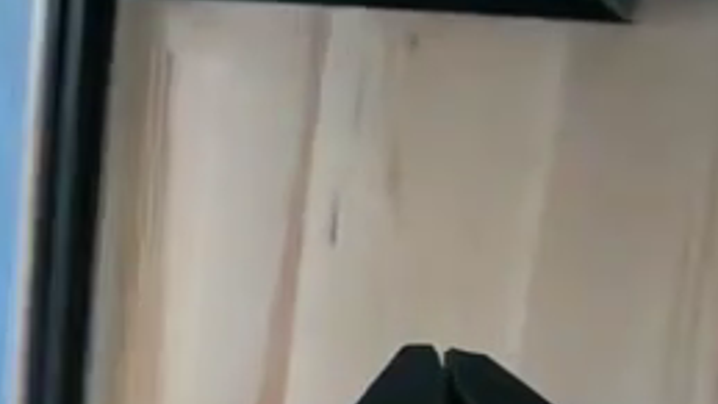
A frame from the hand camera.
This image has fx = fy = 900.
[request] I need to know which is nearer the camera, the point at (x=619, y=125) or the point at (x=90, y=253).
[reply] The point at (x=619, y=125)
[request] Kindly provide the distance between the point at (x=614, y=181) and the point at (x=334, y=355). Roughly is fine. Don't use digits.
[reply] Five inches
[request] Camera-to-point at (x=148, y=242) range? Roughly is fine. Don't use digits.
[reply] Fifteen inches
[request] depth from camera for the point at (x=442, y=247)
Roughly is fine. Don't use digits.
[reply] Thirteen inches
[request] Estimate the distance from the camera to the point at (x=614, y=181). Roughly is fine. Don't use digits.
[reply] Twelve inches
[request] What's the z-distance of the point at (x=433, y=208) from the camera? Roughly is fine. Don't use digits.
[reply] Thirteen inches
